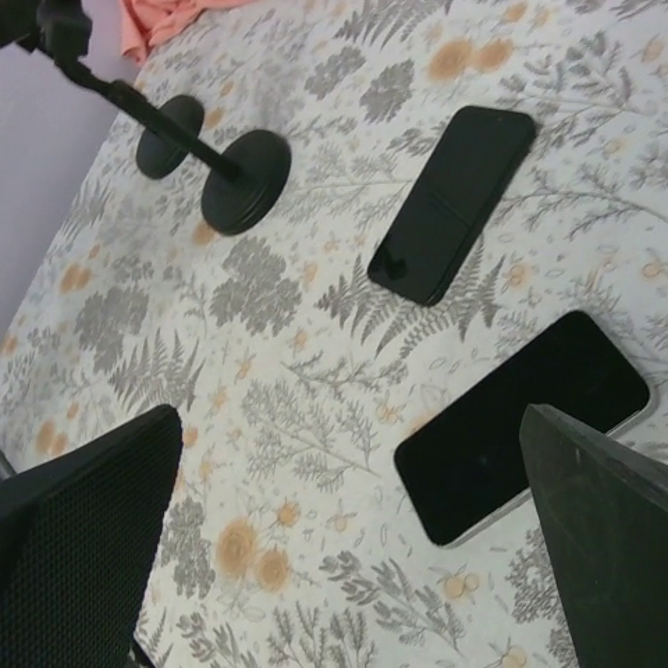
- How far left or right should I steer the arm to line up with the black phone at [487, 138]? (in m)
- 0.09 m to the right.
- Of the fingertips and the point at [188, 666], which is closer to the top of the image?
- The fingertips.
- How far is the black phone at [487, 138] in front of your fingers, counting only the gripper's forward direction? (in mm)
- 289 mm.
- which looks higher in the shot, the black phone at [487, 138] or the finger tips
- The black phone at [487, 138].
